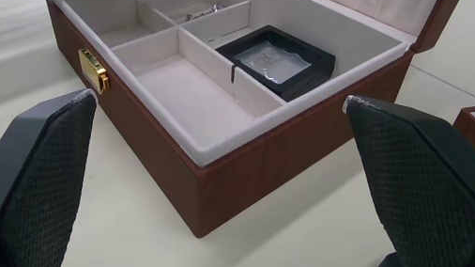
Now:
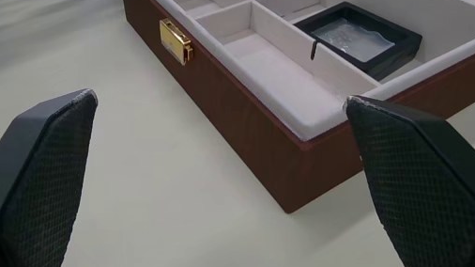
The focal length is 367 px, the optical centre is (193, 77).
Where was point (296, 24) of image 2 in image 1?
[219, 49]
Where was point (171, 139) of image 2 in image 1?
[90, 169]
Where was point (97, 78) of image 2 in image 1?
[21, 109]
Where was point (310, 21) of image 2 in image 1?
[234, 44]
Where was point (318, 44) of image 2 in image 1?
[236, 68]
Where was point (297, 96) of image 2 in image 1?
[217, 119]
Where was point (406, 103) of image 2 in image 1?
[305, 124]
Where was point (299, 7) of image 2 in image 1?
[229, 31]
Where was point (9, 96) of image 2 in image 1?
out of view
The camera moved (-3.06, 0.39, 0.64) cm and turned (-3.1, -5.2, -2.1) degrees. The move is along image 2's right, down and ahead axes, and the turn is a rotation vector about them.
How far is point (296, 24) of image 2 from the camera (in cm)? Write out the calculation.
In image 1: (219, 49)
Lens distortion: small
Without the rotation = (219, 49) rotated by (3.1, 5.2, 2.1) degrees = (254, 30)
Shift in x = 254 - 296 = -42 px
Pixels from centre = 254 - 193 = 61 px
Depth = (focal length × move right - pixels from centre × move ahead) / shift = (367 × (-3.06) - 61 × 0.64) / (-42) = (-1123.02 - 39.04) / (-42) = -1162.06 / (-42) = 27.7 cm
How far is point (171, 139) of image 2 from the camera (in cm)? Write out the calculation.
In image 1: (90, 169)
Lens distortion: small
Without the rotation = (90, 169) rotated by (3.1, 5.2, 2.1) degrees = (123, 143)
Shift in x = 123 - 171 = -48 px
Pixels from centre = 123 - 193 = -70 px
Depth = (focal length × move right - pixels from centre × move ahead) / shift = (367 × (-3.06) - (-70) × 0.64) / (-48) = (-1123.02 - (-44.8)) / (-48) = -1078.22 / (-48) = 22.5 cm
